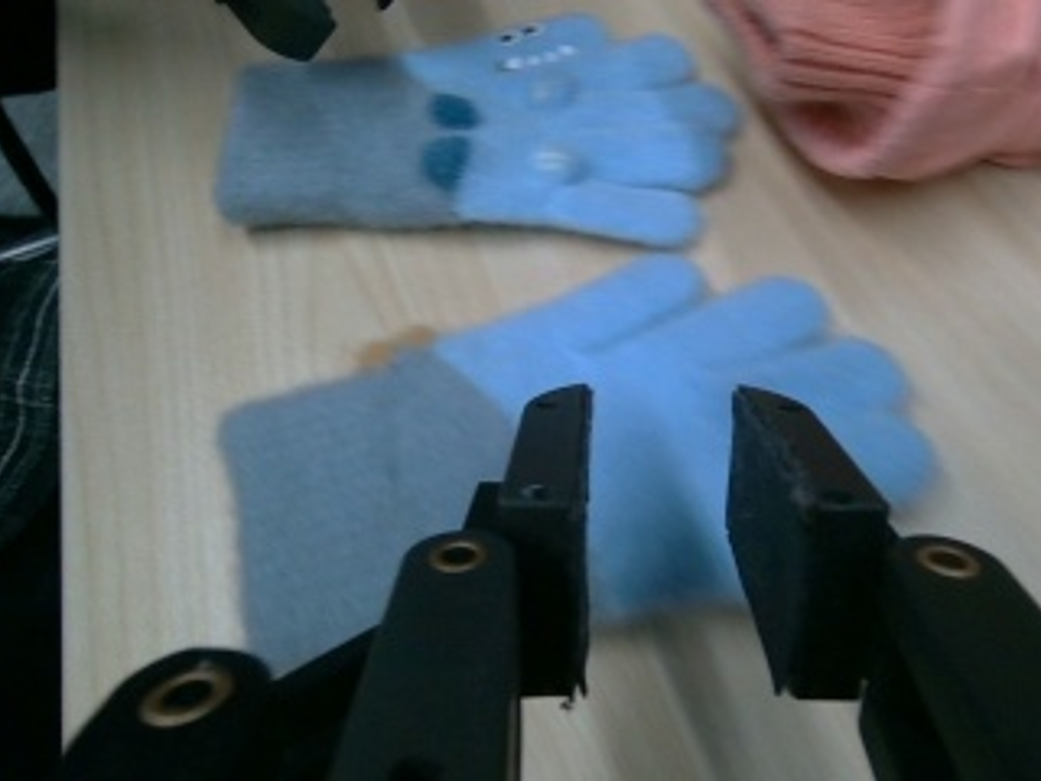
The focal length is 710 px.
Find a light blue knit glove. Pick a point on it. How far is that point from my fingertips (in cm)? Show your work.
Where the fingertips would meet: pixel (646, 431), depth ≈ 11.2 cm
Light blue knit glove: pixel (541, 125), depth ≈ 18.6 cm
Forward = object depth - fingertip depth = 18.6 - 11.2 = 7.4 cm
Right of the fingertips ≈ -2.2 cm
Down from the fingertips ≈ -7.6 cm
Distance = √(forward² + right² + down²) = √(7.4² + (-2.2)² + (-7.6)²) = 10.8 cm
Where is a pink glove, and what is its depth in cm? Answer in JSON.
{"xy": [915, 89], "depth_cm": 13.8}
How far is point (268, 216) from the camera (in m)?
0.185
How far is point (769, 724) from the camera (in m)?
0.121
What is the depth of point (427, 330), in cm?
16.8
